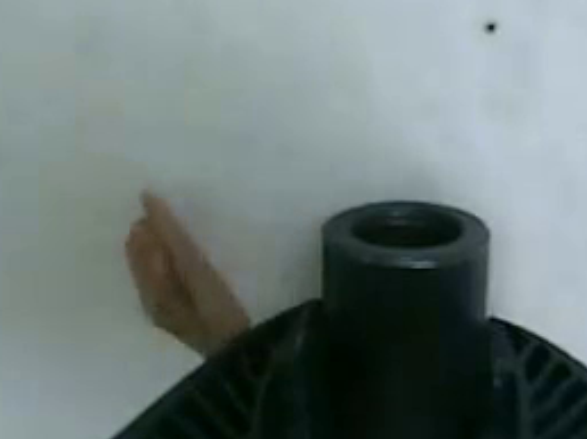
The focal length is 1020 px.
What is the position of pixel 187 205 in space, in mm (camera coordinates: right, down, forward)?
(-12, -2, 120)

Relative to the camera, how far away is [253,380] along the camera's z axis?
4.39 inches

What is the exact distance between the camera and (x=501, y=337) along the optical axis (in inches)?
4.51

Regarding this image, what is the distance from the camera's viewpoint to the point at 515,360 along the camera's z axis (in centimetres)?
11.1

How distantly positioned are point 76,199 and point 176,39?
0.076 feet

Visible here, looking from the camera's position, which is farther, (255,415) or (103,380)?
(103,380)

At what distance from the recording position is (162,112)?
4.53 inches

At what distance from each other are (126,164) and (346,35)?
3.0cm

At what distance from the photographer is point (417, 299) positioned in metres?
0.104

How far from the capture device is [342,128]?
113mm

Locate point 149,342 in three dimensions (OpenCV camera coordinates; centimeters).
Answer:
(-1.7, 1.5, 12.9)

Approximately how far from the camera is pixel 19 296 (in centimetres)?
12.9

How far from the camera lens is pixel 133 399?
0.437 ft

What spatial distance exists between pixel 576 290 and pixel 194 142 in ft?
0.155

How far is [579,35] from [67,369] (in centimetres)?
7.4

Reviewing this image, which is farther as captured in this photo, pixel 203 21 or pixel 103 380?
pixel 103 380

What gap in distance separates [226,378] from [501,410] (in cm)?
3.0

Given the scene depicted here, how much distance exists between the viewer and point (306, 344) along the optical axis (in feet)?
0.373

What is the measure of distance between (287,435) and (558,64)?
5.0cm

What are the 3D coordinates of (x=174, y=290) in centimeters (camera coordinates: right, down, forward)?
(-1.4, 0.8, 12.4)

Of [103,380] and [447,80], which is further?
[103,380]
